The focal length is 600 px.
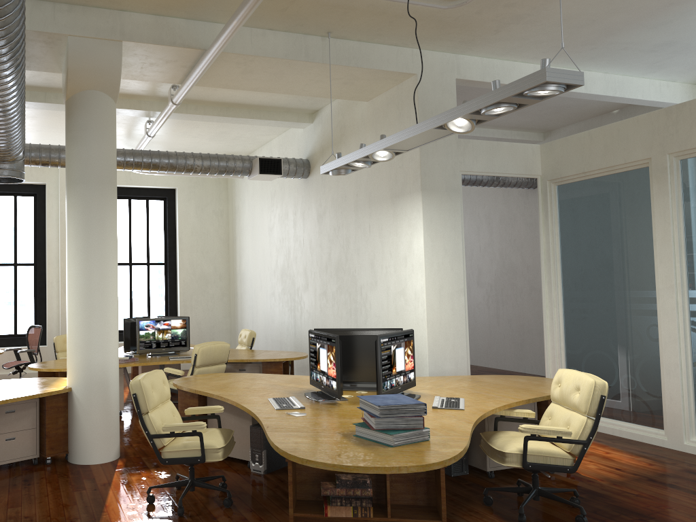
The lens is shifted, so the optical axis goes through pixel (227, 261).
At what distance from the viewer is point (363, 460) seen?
10.6 feet

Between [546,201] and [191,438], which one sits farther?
[546,201]

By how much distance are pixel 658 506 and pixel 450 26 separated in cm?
482

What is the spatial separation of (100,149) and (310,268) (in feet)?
15.0

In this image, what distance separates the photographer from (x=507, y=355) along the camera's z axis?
11.9 meters

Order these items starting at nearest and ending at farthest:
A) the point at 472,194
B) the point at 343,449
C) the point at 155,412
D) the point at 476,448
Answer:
the point at 343,449
the point at 155,412
the point at 476,448
the point at 472,194

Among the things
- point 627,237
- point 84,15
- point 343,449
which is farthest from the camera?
point 627,237

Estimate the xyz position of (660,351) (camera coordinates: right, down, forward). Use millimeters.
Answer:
(4407, 916, 6130)

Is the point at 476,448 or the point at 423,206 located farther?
the point at 423,206

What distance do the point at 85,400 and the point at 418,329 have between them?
150 inches

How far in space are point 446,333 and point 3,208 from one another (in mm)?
15043

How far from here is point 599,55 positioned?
7341 millimetres

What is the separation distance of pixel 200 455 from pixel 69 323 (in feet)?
7.29

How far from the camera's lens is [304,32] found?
6.51 metres

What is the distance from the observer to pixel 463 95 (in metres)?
8.77

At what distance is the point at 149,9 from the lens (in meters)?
5.92

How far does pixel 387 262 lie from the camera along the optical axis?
7.59 metres

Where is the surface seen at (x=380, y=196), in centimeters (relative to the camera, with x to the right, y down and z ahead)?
(196, -83, 772)

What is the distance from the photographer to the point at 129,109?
28.3 ft

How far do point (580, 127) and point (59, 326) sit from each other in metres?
10.3

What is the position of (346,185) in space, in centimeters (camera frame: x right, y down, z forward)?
(168, -107, 855)

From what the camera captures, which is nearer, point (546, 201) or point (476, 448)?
point (476, 448)

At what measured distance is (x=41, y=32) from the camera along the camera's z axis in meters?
5.70
